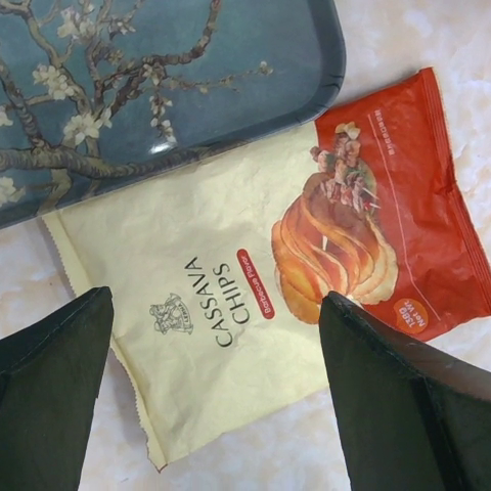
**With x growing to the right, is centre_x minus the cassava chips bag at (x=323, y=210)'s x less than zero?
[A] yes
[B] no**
A

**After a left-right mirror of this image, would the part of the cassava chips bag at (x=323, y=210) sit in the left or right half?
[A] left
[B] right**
A

